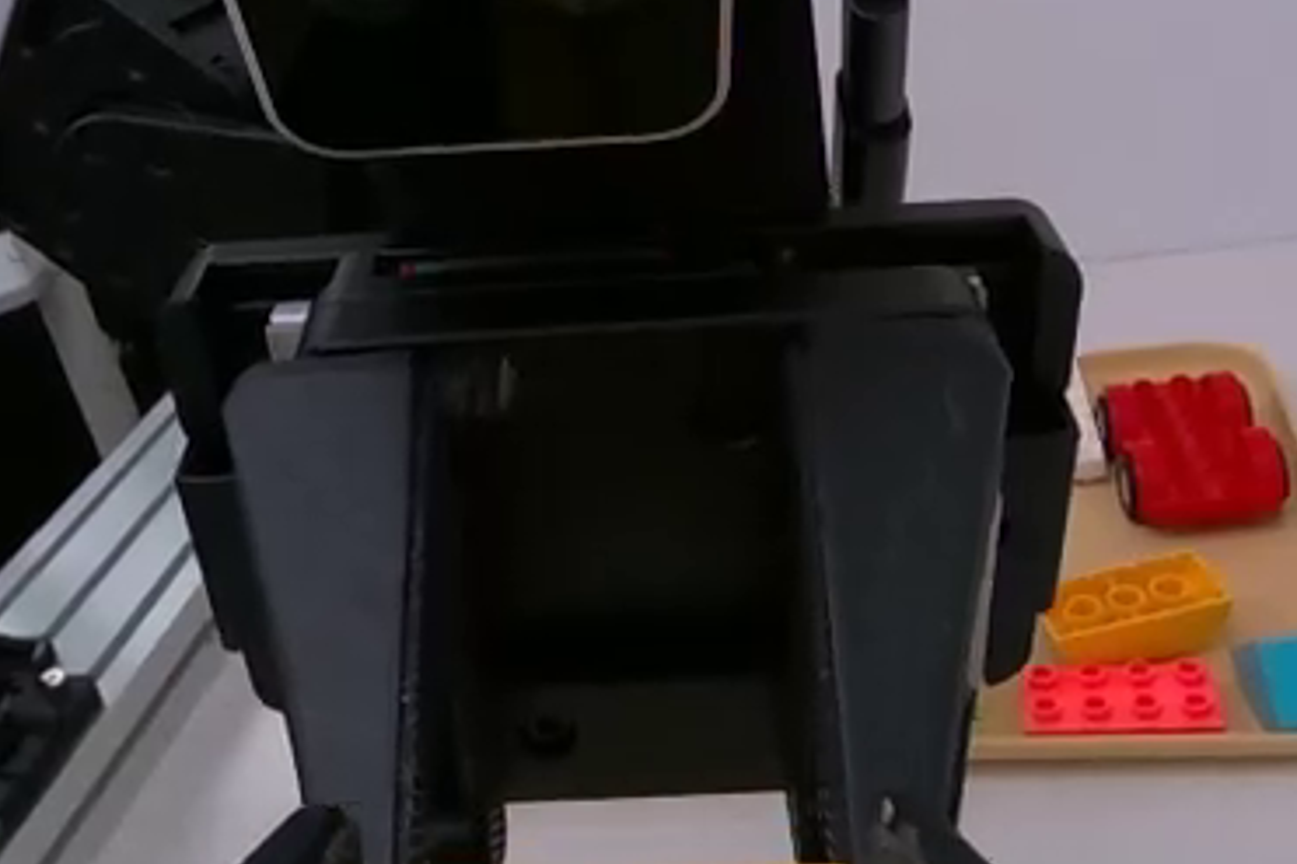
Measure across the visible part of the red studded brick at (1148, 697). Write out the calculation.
Physical span ~ 6.3 cm
Opposite edges: (1022, 697), (1218, 697)
Span in pixels = 1218 - 1022 = 196 px
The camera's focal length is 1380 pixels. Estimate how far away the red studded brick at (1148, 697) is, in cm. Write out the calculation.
Depth = focal length * physical span / span in pixels = 1380 * 6.3 / 196 = 44.4 cm
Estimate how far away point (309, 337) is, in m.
0.139
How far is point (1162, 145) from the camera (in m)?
0.737
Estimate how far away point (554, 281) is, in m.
0.144
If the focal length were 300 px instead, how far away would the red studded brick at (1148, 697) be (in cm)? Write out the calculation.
Depth = focal length * physical span / span in pixels = 300 * 6.3 / 196 = 9.6 cm
